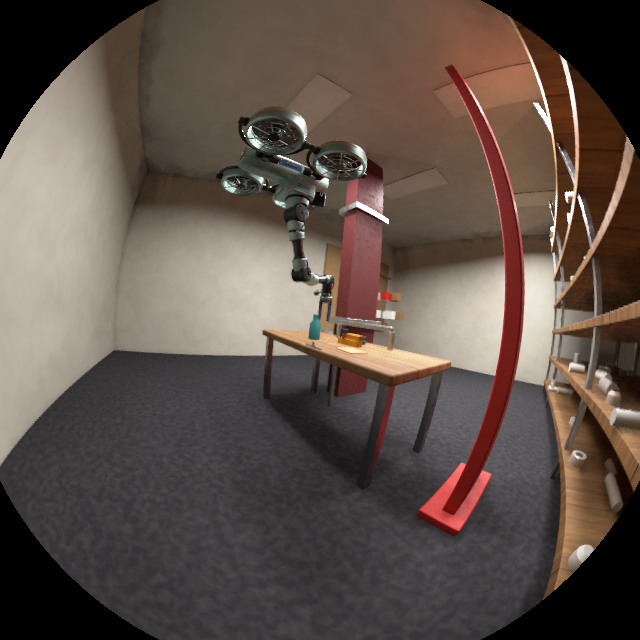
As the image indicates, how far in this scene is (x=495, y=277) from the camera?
3809 mm

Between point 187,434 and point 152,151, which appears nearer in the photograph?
point 187,434

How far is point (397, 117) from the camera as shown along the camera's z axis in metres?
1.569

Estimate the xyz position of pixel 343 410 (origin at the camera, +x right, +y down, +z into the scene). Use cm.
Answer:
(24.2, 93.1, 208.1)

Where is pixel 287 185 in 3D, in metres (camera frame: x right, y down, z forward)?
(-0.149, -0.618, 0.852)

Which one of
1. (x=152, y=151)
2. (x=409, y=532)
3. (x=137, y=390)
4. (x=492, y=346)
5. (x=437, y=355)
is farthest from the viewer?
(x=437, y=355)

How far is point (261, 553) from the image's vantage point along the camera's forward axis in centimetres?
47.3

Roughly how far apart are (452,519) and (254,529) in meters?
0.931

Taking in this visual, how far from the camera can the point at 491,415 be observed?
2.025 feet

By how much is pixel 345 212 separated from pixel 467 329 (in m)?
4.111

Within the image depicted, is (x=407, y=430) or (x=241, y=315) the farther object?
(x=241, y=315)

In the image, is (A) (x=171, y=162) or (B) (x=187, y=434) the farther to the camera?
(A) (x=171, y=162)

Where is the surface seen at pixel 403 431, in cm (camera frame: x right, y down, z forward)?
(74.8, 99.9, 165.8)

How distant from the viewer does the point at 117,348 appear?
2534 mm

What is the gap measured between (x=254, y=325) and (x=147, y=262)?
236.5cm

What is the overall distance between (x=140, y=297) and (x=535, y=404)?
6.498 m

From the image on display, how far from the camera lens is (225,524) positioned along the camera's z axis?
23.02 inches

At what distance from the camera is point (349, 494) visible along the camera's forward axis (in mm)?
911

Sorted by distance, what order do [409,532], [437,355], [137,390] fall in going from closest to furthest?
1. [409,532]
2. [137,390]
3. [437,355]

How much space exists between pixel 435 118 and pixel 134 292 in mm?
4940

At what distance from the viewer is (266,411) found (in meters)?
1.863

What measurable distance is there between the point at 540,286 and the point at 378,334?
4.603m

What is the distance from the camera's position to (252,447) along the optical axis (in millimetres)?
1266
